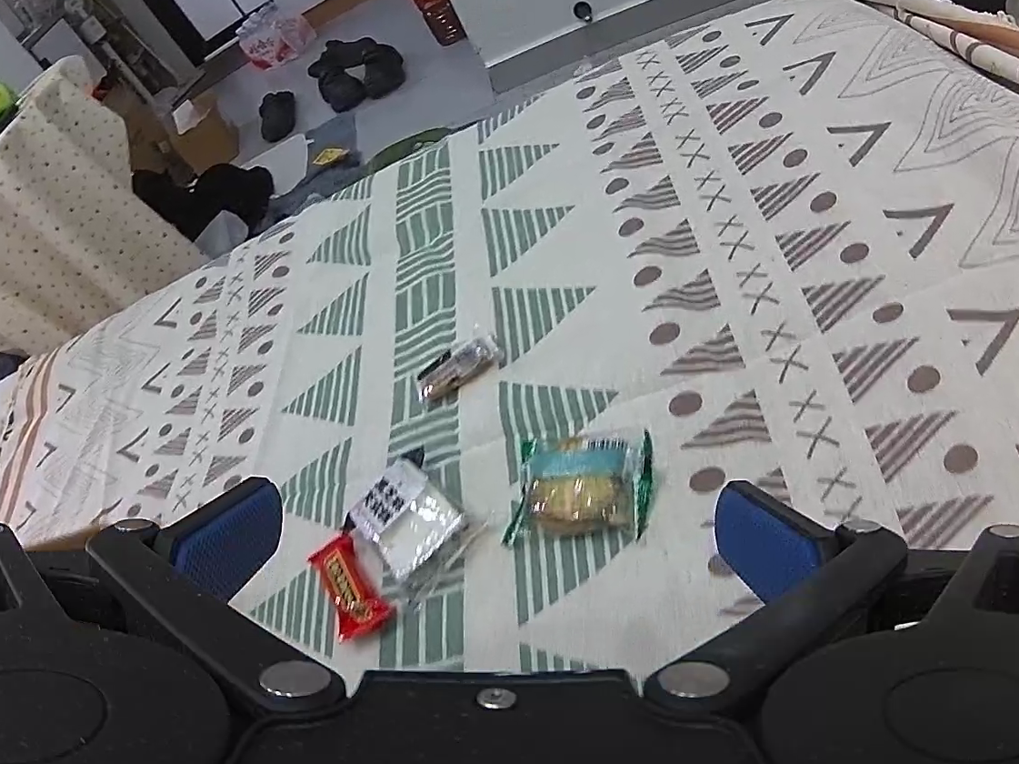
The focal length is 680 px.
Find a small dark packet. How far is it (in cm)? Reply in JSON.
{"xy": [458, 366], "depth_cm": 40.9}
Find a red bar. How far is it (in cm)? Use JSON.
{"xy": [351, 585], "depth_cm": 34.3}
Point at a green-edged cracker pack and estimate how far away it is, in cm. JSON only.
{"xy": [583, 486], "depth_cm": 31.8}
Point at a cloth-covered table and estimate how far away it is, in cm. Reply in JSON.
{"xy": [23, 231], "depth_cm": 79.3}
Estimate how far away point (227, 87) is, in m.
2.482
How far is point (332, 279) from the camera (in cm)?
56.1
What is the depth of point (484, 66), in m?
1.633
